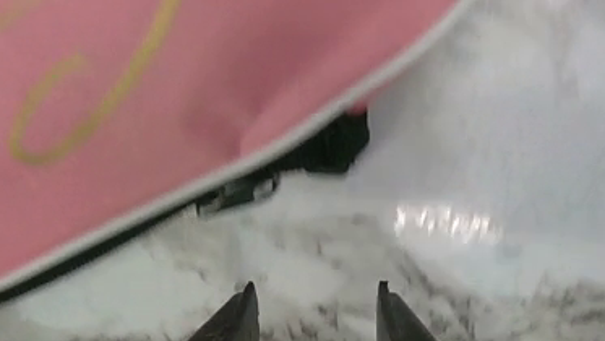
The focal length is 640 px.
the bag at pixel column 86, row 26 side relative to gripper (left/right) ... left
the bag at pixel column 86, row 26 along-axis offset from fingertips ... 3.8 centimetres
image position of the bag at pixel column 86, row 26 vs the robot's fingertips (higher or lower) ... higher
